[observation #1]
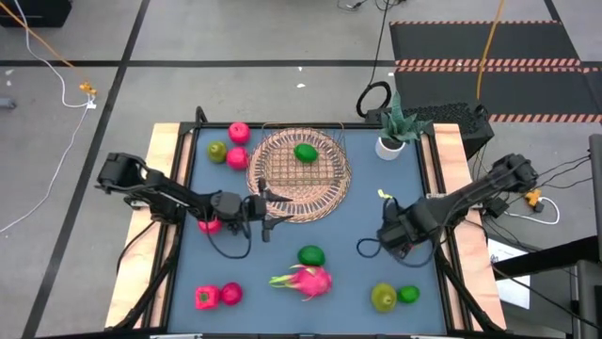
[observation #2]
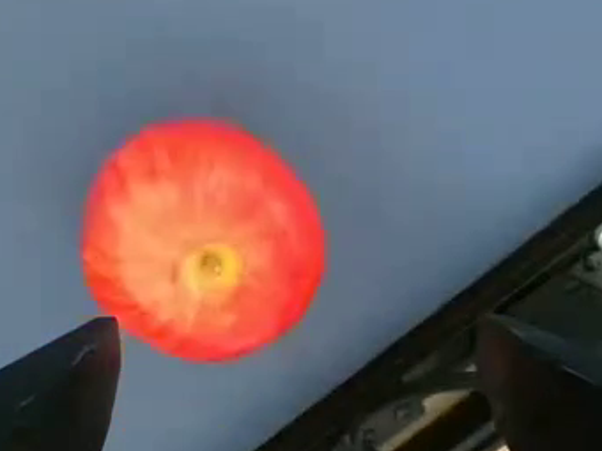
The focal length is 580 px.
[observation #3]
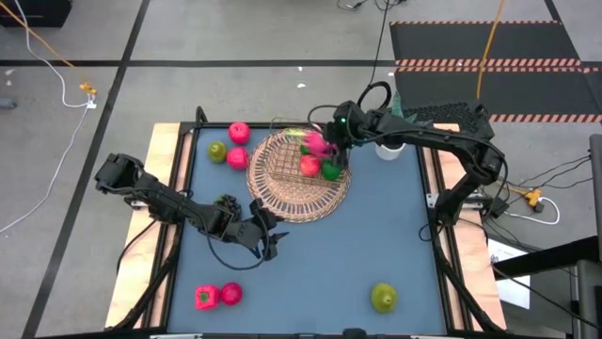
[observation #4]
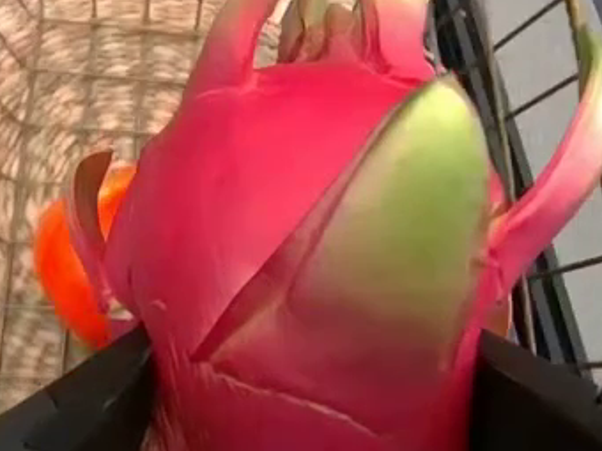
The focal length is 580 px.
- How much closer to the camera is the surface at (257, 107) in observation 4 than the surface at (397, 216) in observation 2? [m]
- 0.144 m
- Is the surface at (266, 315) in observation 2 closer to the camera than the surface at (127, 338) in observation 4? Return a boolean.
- False
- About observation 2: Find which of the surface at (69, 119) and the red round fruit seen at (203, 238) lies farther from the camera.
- The surface at (69, 119)
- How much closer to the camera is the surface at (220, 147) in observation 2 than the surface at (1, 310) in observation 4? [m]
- 0.070 m
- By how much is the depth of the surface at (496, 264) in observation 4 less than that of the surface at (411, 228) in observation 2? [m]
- 0.142 m
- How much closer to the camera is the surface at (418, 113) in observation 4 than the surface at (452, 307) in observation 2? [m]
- 0.177 m
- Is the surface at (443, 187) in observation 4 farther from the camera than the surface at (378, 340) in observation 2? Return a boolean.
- False
